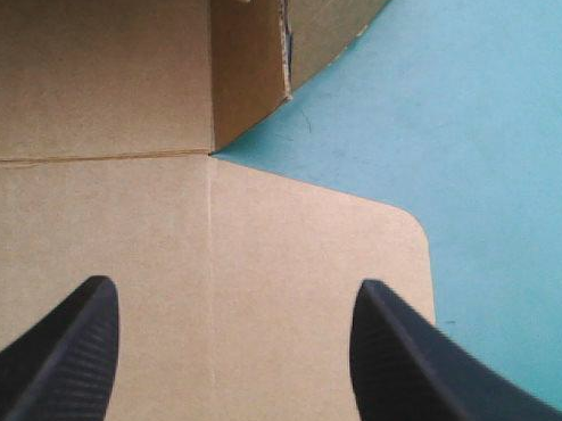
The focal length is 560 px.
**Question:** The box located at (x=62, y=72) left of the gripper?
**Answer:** yes

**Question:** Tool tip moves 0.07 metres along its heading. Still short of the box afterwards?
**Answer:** yes

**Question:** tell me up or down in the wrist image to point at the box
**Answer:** up

